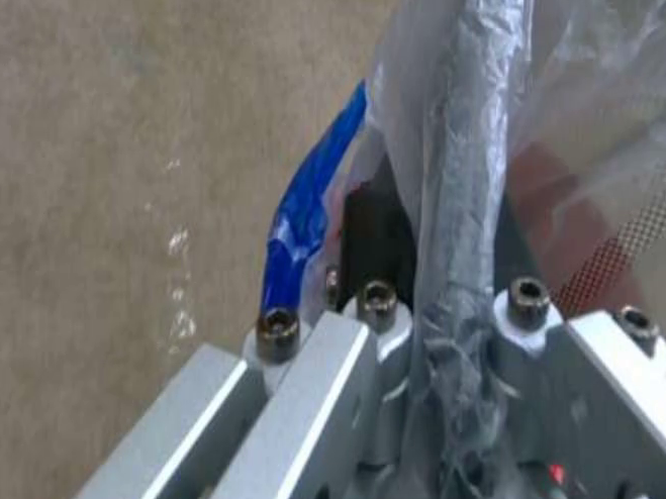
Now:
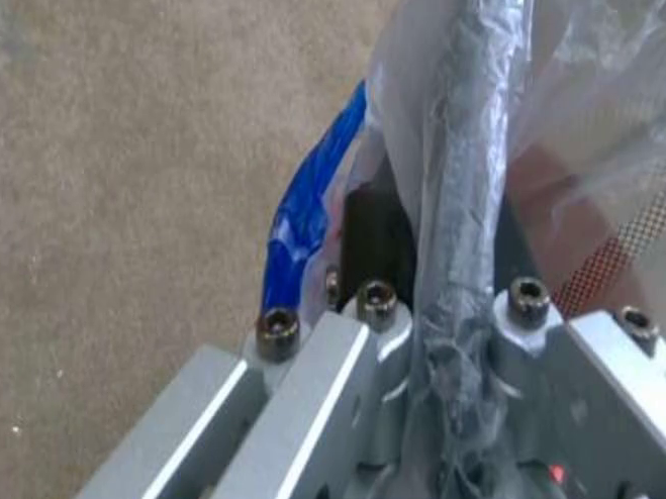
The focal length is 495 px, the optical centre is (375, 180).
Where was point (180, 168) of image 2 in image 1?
[269, 164]
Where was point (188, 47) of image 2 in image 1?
[270, 71]
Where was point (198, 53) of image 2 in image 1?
[278, 75]
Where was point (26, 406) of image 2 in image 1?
[168, 335]
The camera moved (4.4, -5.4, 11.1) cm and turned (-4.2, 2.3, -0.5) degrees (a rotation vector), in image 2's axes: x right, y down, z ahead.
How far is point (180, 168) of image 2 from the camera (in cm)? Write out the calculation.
Match in image 1: (269, 164)
Lens distortion: small
Corrected for the turn = (269, 164) rotated by (4.2, -2.3, 0.5) degrees = (248, 126)
Parallax in x = 248 - 180 = 68 px
Pixels from centre = 248 - 375 = -127 px
Depth = (focal length * move right - pixels from centre * move ahead) / parallax = (495 * 4.4 - (-127) * 11.1) / 68 = (2178 - (-1409.7)) / 68 = 3587.7 / 68 = 52.8 cm
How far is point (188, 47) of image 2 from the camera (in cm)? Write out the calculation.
Match in image 1: (270, 71)
Lens distortion: small, but non-square pixels can throw off triangulation
Estimated depth ~ 59.2 cm
